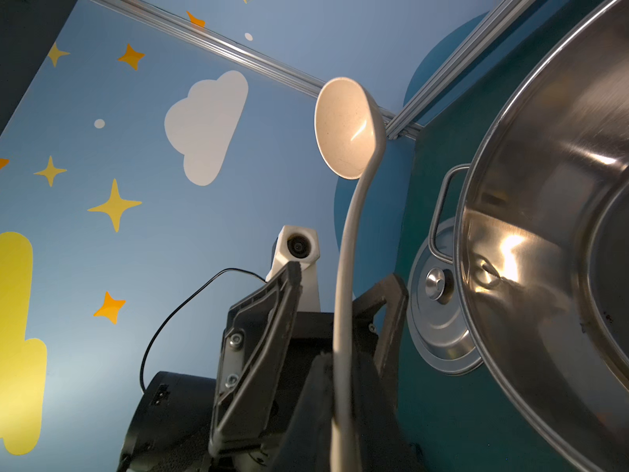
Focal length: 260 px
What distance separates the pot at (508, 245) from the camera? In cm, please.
~24.5 cm.
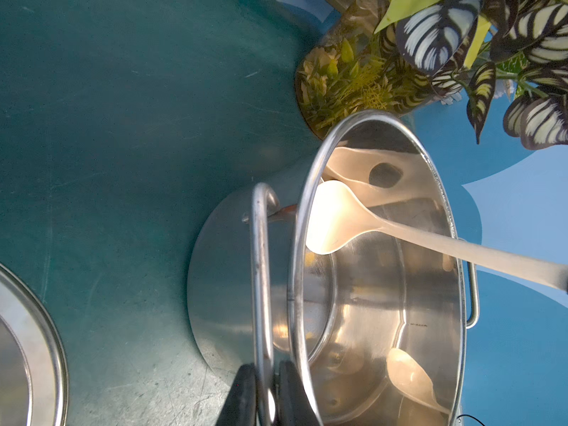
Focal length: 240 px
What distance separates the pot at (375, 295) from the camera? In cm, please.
~32.9 cm.
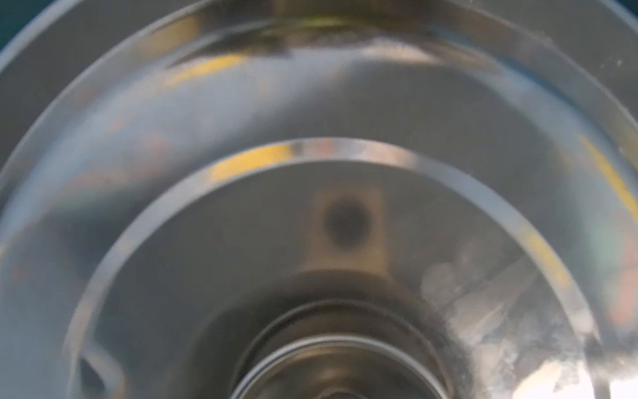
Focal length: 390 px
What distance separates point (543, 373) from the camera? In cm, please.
~10.8 cm.
